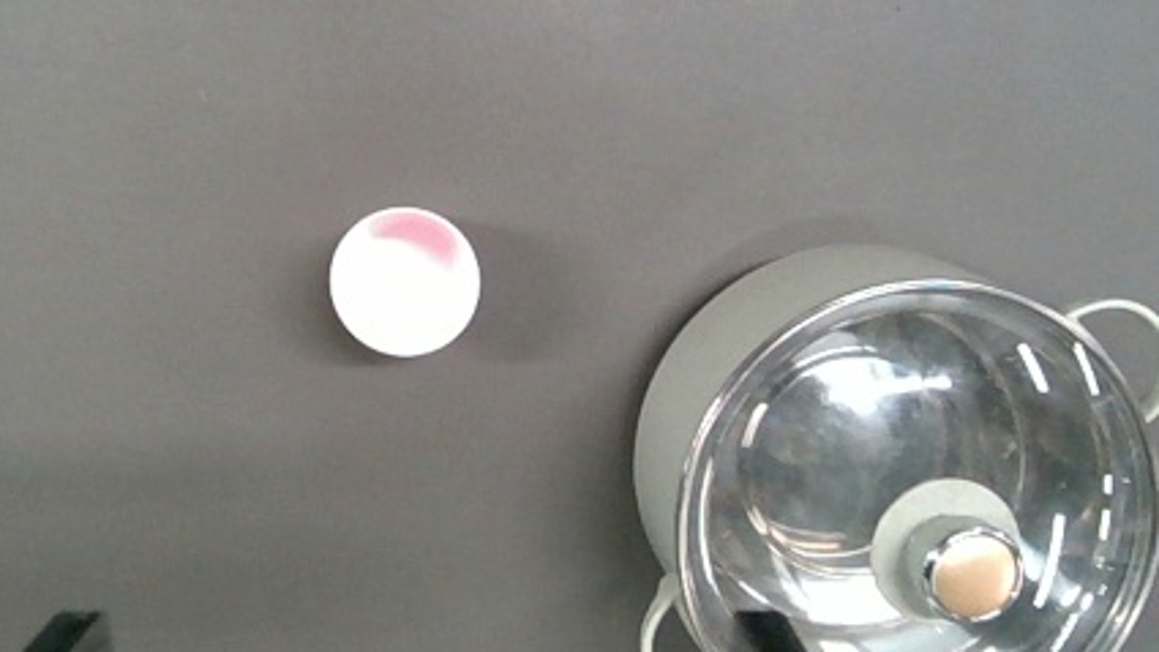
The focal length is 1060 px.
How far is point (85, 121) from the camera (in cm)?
60.8
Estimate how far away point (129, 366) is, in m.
0.628
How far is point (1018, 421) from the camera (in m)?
0.576
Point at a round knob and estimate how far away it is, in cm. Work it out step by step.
Pixel: (974, 566)
Edges: (925, 574), (1021, 574)
Apparent size = 1021 − 925 = 96 px
Real size ≈ 4.1 cm
Distance = focal length × real size / apparent size = 1060 × 4.1 / 96 = 45.3 cm
